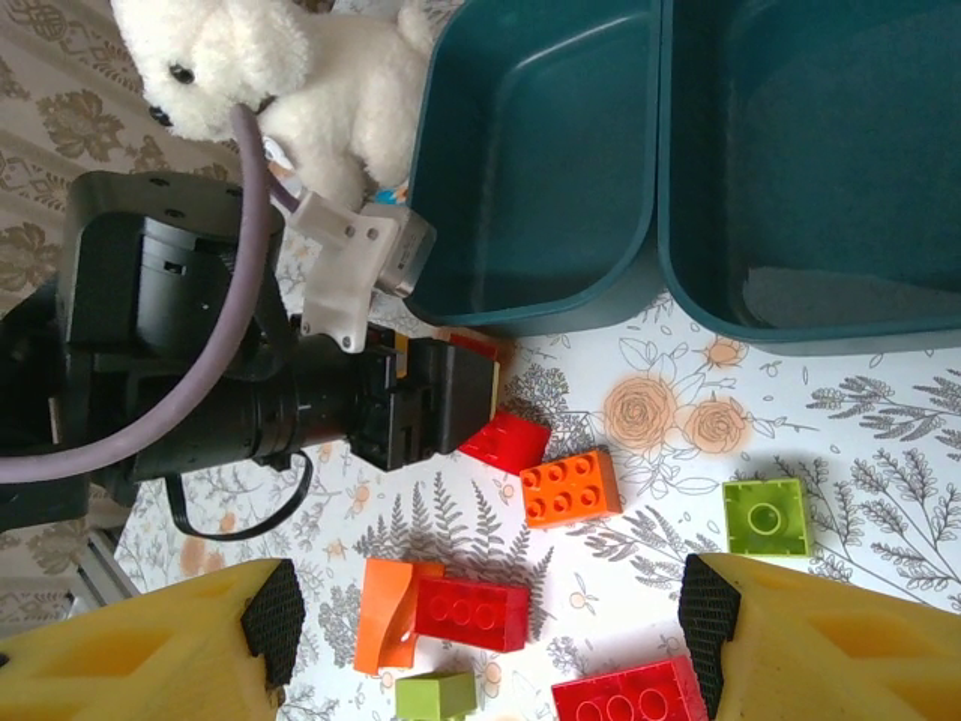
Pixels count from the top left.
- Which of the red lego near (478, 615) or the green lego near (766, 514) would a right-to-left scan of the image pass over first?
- The green lego
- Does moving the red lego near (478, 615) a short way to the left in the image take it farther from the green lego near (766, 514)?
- Yes
